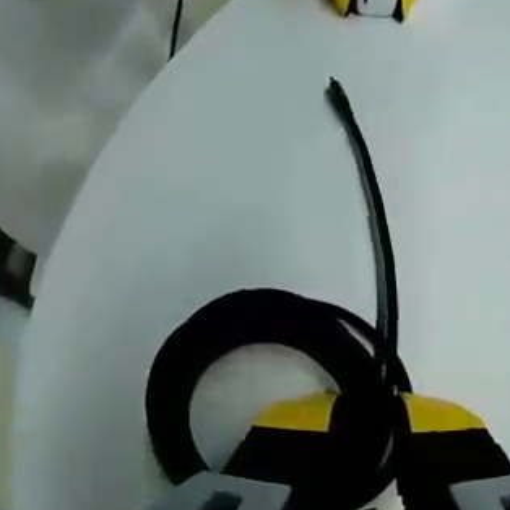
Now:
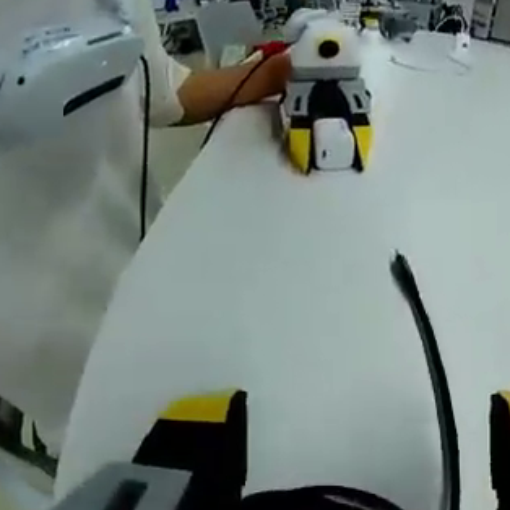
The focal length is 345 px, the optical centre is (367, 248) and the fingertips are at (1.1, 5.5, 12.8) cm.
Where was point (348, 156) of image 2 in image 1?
[389, 5]
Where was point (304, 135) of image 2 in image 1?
out of view
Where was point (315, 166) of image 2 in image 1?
[355, 10]
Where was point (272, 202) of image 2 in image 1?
[305, 38]
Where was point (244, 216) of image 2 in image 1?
[275, 45]
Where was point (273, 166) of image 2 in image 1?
[313, 8]
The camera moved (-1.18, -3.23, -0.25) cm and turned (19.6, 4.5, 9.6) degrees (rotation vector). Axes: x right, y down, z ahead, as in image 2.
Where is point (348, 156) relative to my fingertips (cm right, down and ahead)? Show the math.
In image 1: (389, 5)
Lens distortion: too large to triangulate
Estimated depth ≈ 31.6 cm
Right of the camera ≈ -1.8 cm
Down from the camera ≈ -8.7 cm
From the fingertips = (right, down, depth) − fingertips = (-1.8, -8.7, 31.6) − (1.1, 5.5, 12.8) = (-2.9, -14.2, 18.8) cm
Would closing now pinch that exact spot? no
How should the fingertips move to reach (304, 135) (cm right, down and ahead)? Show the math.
In image 1: out of view, so can't triangulate
Estimated depth ≈ 31.3 cm
Right of the camera ≈ -6.0 cm
Down from the camera ≈ -10.9 cm
From the fingertips = (right, down, depth) − fingertips = (-6.0, -10.9, 31.3) − (1.1, 5.5, 12.8) = (-7.1, -16.4, 18.5) cm
Would closing now pinch that exact spot? no
